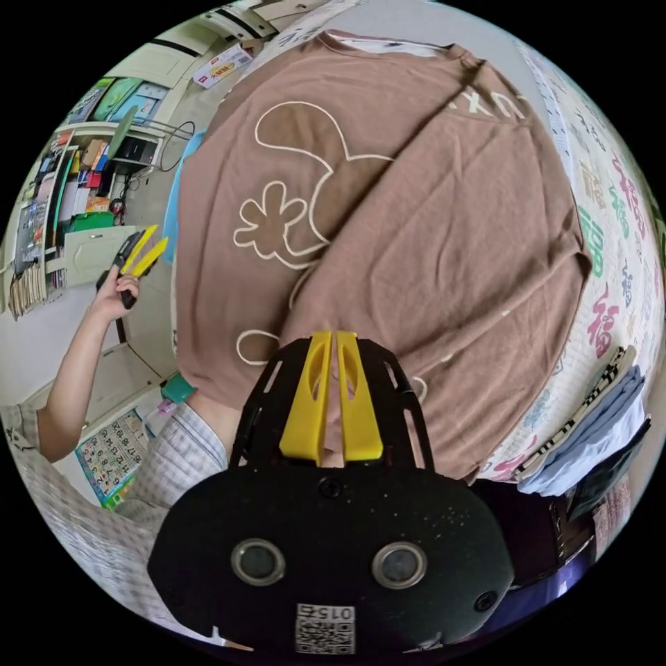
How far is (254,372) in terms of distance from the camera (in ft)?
0.86

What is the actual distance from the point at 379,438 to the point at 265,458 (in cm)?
3.9

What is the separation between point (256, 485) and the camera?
0.04 metres

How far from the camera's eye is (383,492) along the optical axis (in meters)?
0.04

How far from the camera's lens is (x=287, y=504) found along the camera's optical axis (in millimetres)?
40

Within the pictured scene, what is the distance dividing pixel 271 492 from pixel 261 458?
0.01 m

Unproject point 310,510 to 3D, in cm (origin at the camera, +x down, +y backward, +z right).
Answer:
(4.5, -3.9, -0.6)

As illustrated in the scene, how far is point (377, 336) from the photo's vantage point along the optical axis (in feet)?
0.67

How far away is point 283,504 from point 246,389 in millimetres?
265

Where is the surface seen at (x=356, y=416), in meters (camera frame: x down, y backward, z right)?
(0.029, -0.070, 0.008)

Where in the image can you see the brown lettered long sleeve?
[389, 229]

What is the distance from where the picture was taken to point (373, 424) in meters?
0.07

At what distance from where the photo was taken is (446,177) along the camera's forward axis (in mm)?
130

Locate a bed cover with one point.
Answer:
(610,277)

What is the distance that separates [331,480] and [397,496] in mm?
19

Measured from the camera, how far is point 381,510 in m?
0.04
